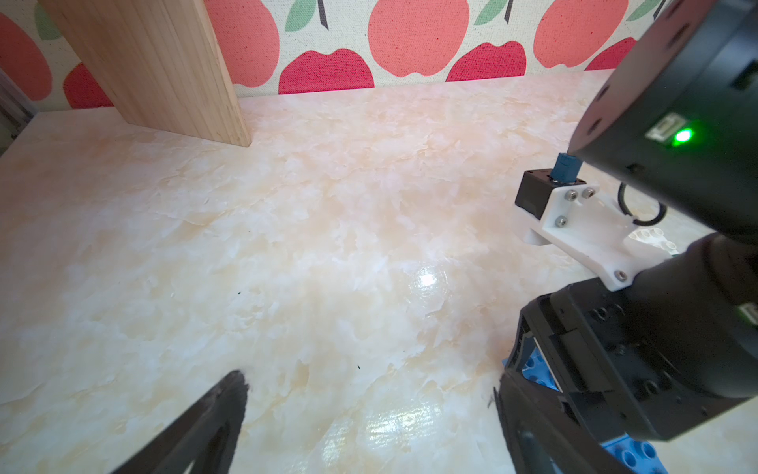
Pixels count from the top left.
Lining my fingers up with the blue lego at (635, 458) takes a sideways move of 14 centimetres right.
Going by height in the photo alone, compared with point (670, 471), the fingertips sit higher.
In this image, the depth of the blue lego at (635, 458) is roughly 14 centimetres.
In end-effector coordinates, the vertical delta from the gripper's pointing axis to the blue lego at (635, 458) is 7 centimetres down.
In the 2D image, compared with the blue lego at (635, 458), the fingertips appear higher.
